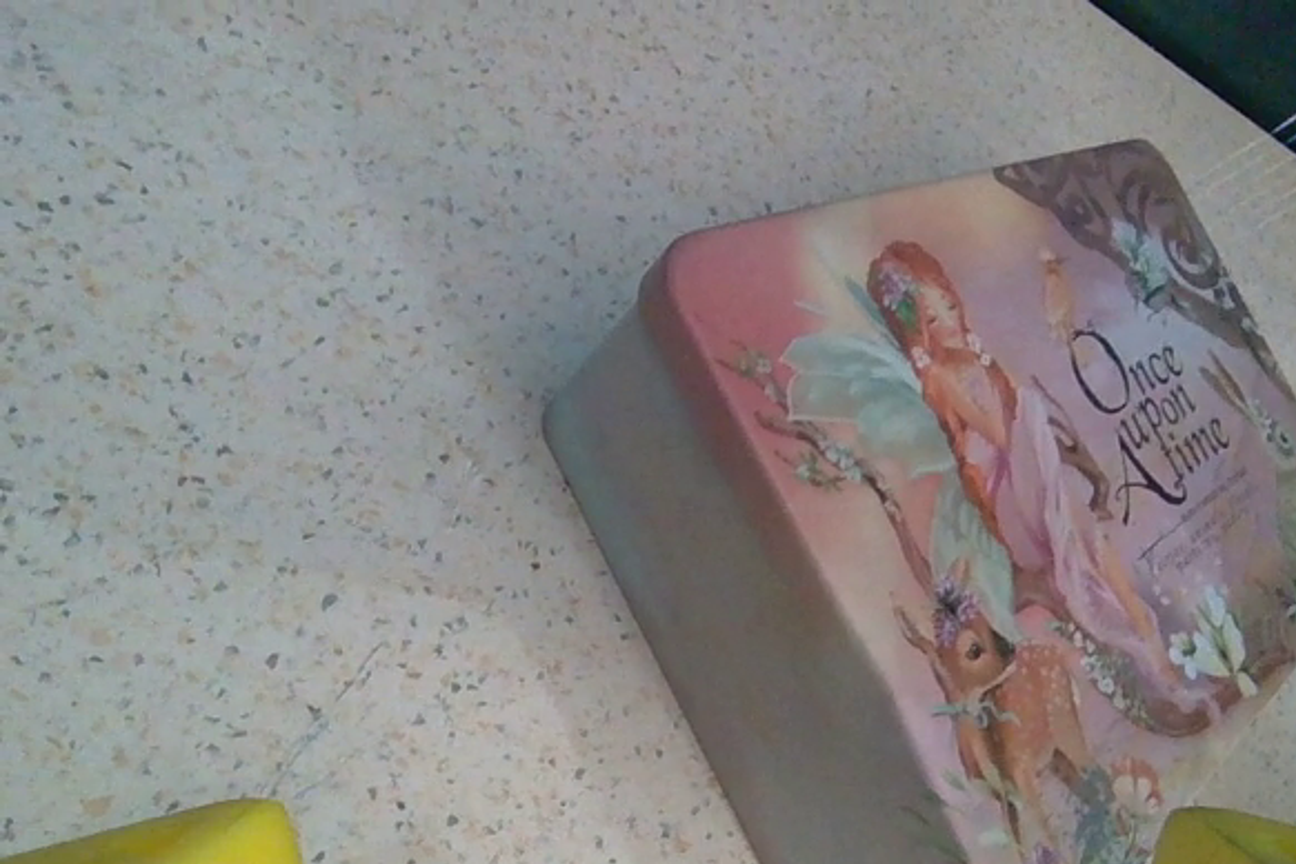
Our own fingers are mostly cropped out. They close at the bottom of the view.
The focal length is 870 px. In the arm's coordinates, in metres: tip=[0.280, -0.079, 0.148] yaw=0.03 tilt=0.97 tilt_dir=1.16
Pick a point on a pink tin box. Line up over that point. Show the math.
Pink tin box: pixel (970, 511)
Where the gripper would land: (418, 855)
Gap right in the image ≈ 0.099 m
Gap up in the image ≈ 0.078 m
Image right, in the arm's axes = (cos(yaw), sin(yaw)) = (cos(0.03), sin(0.03)) = (1.000, 0.030)
Image up, in the arm's axes = (-sin(yaw), cos(yaw)) = (-0.030, 1.000)
Move = gap right * image right + gap up * image up = 0.099 * (1.000, 0.030) + 0.078 * (-0.030, 1.000) = (0.097, 0.081) m
New position = tip + move = (0.280, -0.079) + (0.097, 0.081) = (0.377, 0.002) m
Distance to move = sqrt(0.097^2 + 0.081^2) = 0.126 m
Lined up before moving (within 0.02 m)? 0.126 >= 0.02, so no
